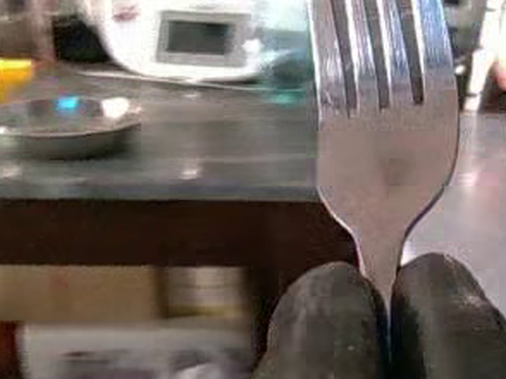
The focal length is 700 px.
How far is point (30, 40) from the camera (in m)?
1.048
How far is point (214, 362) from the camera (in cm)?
110.6
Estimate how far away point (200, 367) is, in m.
1.082
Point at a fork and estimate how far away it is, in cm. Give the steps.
Location: (386, 88)
Opposite edges: (316, 85), (453, 76)
Apparent size = √((453 − 316)² + (85 − 76)²) = 137 px
Physical size ≈ 2.3 cm
Distance from the camera = focal length × physical size ÷ apparent size = 700 × 2.3 ÷ 137 = 11.8 cm
